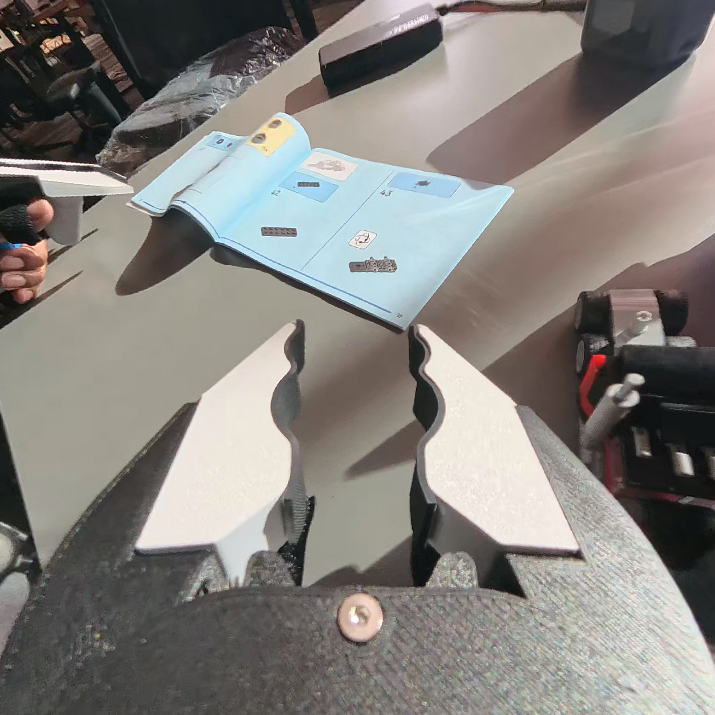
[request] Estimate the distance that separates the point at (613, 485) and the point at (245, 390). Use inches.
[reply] Roughly 4.4 in in a straight line.
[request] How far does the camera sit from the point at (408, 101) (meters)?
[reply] Estimated at 0.345 m.
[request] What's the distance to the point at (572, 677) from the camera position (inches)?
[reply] About 1.8 in.
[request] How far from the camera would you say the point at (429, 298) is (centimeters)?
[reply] Approximately 21.8 cm.
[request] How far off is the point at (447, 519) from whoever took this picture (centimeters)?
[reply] 6.8 cm or so.
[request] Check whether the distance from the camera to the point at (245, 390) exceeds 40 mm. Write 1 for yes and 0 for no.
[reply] 1
